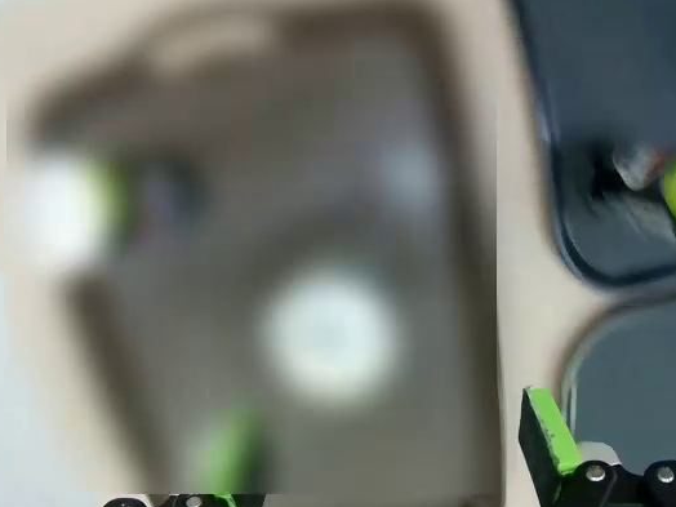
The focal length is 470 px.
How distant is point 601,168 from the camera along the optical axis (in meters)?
0.282

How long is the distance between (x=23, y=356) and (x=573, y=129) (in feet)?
1.485

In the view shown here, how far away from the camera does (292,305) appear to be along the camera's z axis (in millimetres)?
305

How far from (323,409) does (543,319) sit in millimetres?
174

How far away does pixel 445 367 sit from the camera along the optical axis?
1.052 feet

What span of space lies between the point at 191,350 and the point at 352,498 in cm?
17.8

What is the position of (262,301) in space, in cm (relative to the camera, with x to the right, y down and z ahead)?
(-5.0, 3.1, 30.5)

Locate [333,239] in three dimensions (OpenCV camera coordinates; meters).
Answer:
(-0.003, -0.009, 0.295)

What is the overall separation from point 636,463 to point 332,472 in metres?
0.298

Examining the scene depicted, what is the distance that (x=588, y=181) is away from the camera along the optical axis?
0.291 m

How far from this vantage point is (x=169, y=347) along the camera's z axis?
1.019 ft

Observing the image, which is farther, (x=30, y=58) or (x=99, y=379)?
(x=99, y=379)

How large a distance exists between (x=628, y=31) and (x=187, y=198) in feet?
1.088

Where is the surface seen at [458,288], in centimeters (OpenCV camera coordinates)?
(8.2, 2.3, 31.0)

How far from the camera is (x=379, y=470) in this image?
338 mm

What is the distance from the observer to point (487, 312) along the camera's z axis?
314 millimetres

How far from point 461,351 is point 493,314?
0.115 ft

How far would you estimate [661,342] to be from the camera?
0.327 meters

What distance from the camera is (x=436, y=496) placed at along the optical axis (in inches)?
13.66

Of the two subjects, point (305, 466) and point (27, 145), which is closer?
point (27, 145)
